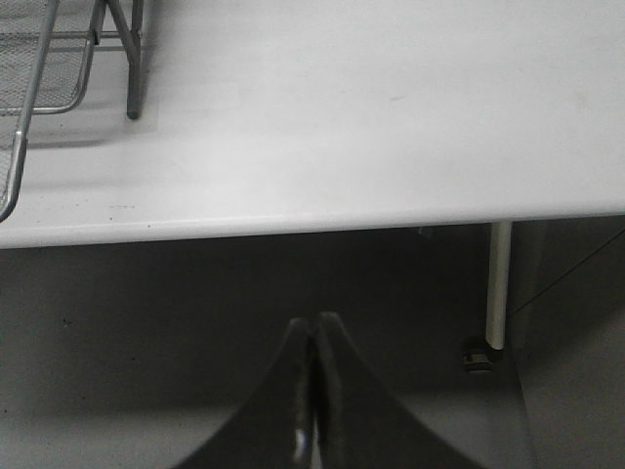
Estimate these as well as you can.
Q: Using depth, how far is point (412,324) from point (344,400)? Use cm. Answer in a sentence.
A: Going straight from point (412,324) to point (344,400) covers 106.5 cm.
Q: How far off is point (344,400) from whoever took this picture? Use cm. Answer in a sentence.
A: In camera coordinates, point (344,400) has a depth of 7.6 cm.
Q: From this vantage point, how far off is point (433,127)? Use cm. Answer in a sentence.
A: The camera is separated from point (433,127) by 44.1 cm.
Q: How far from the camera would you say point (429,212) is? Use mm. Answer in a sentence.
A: The z-distance from the camera to point (429,212) is 404 mm.
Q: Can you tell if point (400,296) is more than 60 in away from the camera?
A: Nope
